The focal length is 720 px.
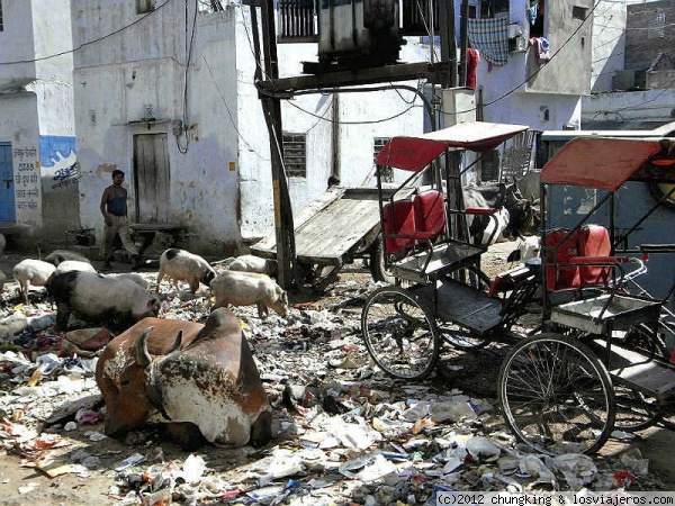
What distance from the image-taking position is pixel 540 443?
508 cm

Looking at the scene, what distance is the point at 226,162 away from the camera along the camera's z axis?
15242 mm

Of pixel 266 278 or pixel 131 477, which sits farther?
pixel 266 278

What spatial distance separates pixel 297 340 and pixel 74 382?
2563mm

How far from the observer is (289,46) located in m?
16.1

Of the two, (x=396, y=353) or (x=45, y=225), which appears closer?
(x=396, y=353)

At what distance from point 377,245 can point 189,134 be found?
21.5 feet

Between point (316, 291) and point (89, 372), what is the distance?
4347 mm

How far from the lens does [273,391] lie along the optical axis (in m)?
6.55

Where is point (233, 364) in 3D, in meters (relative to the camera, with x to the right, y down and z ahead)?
(-0.77, 0.83, 5.33)

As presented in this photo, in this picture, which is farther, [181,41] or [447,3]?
[181,41]

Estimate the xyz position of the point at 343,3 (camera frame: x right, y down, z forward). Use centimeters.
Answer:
(8, -331, 956)

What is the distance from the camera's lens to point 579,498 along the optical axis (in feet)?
14.1

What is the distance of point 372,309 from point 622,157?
539 cm

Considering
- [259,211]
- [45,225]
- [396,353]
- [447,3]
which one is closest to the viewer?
[396,353]

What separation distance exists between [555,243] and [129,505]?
371 centimetres

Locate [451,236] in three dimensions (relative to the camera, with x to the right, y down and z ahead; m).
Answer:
(1.31, -0.19, 8.24)

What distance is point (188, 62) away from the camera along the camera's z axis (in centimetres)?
1566

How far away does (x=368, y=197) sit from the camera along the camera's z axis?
12.1 metres

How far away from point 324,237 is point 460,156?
3.35 meters

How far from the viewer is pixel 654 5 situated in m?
30.5

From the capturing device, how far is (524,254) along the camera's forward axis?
11.0 m

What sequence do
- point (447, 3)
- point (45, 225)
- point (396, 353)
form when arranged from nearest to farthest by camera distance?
point (396, 353) < point (447, 3) < point (45, 225)
